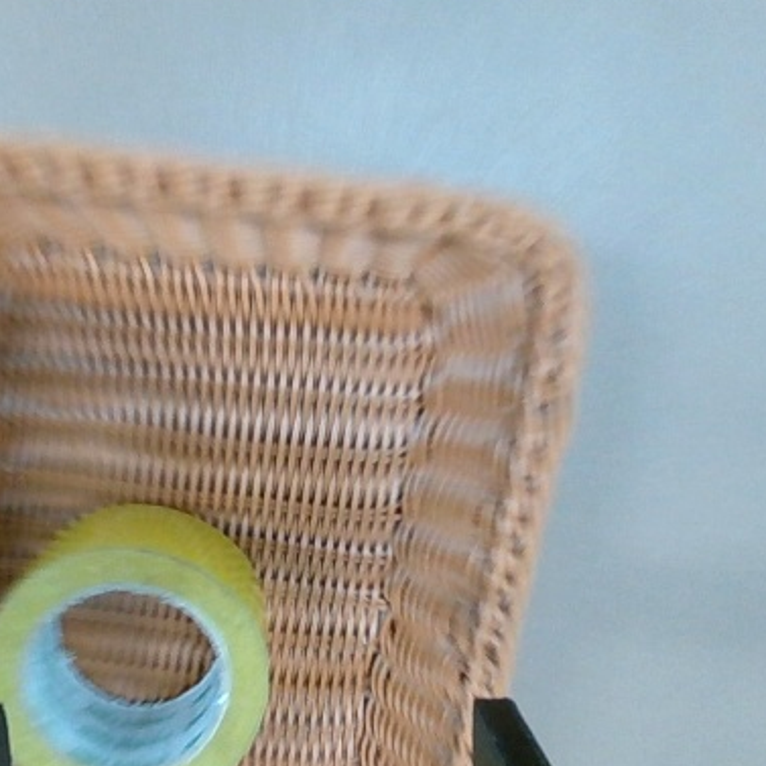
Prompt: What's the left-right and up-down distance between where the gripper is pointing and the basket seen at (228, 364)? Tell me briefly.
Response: Roughly 1.3cm to the left and 6.7cm up.

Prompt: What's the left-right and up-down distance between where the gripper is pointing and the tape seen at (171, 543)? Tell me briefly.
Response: Roughly 3.4cm to the left and 0.0cm up.

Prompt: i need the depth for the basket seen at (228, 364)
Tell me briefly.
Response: The basket seen at (228, 364) sits about 30.9cm away.

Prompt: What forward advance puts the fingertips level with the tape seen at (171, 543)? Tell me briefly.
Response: That'd be 13.5cm.

